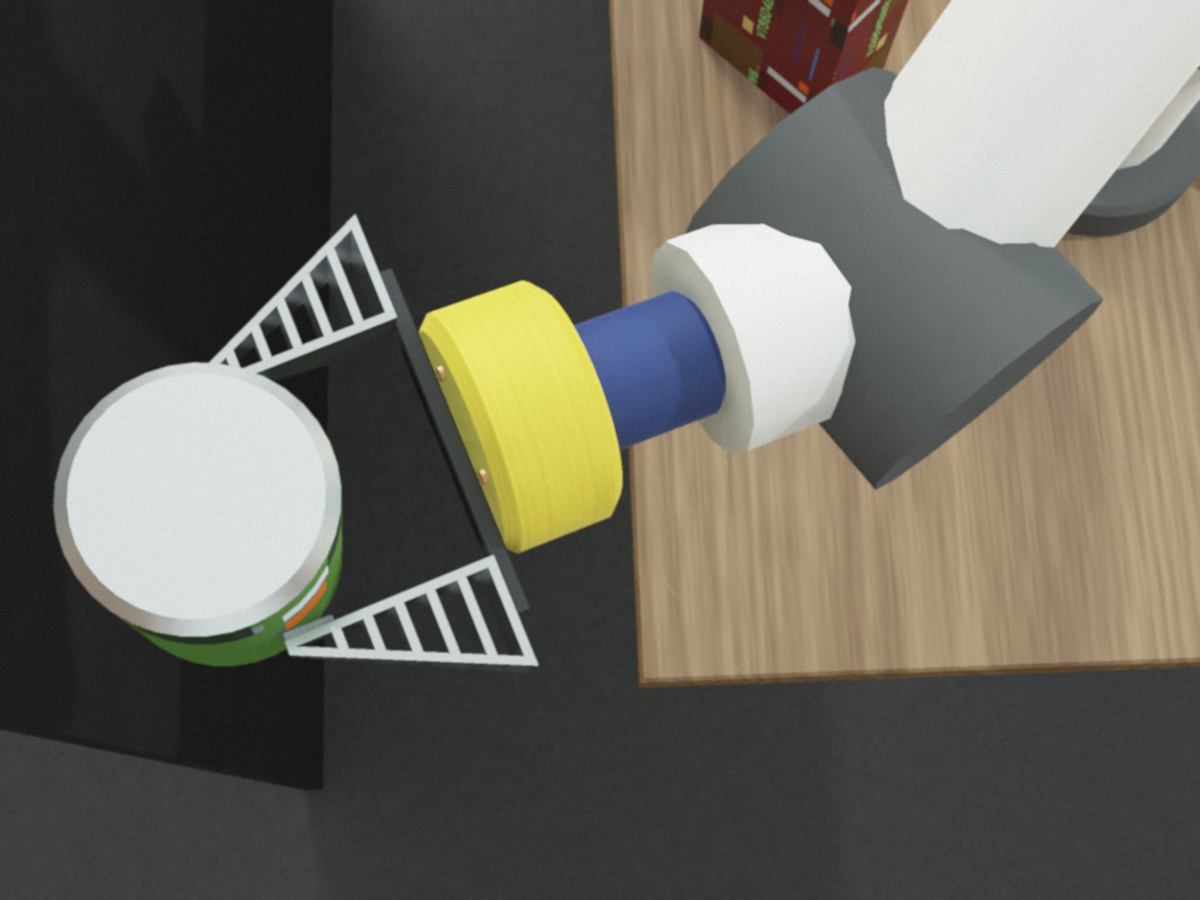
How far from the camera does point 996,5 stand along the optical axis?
43.3 centimetres

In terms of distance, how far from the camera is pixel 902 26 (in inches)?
34.04

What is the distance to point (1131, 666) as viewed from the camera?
2.549 feet

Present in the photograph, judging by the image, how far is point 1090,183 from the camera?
1.470 feet

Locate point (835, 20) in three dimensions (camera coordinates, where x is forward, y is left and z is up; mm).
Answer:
(737, -120, 218)

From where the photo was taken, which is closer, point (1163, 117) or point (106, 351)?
point (1163, 117)

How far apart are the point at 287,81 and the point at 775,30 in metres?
0.865

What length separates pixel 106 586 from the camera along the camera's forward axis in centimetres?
37.3

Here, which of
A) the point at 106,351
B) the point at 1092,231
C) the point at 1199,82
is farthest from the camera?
the point at 106,351

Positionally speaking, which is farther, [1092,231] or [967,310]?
[1092,231]

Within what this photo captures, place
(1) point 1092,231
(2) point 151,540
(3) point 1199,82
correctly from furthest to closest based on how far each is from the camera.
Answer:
(1) point 1092,231, (3) point 1199,82, (2) point 151,540

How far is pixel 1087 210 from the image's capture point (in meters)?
0.798

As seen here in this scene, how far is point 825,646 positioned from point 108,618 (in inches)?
17.48

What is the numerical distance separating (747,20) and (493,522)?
45.8cm

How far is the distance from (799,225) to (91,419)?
21.7 cm

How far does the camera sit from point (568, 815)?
5.167 ft

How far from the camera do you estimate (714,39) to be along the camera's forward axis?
0.849 meters

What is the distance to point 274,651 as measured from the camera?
18.43 inches

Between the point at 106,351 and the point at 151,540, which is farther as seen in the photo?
the point at 106,351

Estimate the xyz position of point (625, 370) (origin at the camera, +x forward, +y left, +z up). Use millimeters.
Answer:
(445, -8, 24)

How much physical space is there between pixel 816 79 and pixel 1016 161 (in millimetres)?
378

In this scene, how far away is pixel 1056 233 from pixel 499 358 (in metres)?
0.183

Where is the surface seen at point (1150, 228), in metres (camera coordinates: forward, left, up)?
(0.830, -0.315, 0.127)
